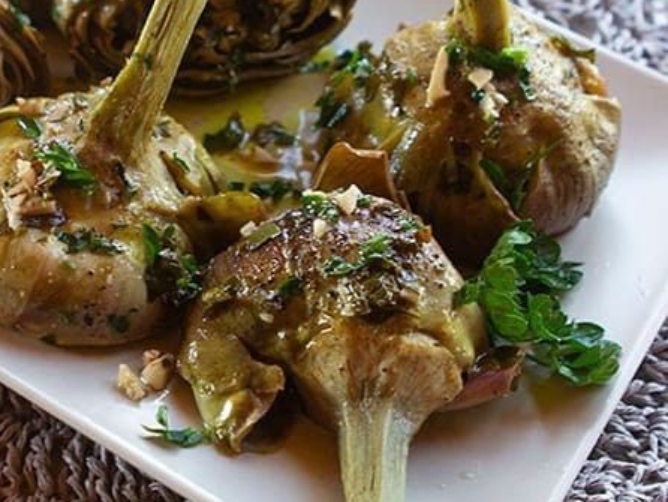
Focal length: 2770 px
[request] Tell me how far it is between the artichoke stem @ (156, 54) and the cooked artichoke @ (334, 349). (Unit: cm) Leave out the unit.
[reply] 10
[request] depth of the chopped parsley garnish @ (536, 306)
(Unit: cm) Leave out the unit.
[reply] 76
[request] How far is the spot at pixel (538, 212) from the chopped parsley garnish @ (536, 306), in cm? Leave out the unit.
[reply] 4
[request] Distance, the spot at pixel (89, 300) to the spot at pixel (105, 140), in cm? Leave out the unit.
[reply] 5
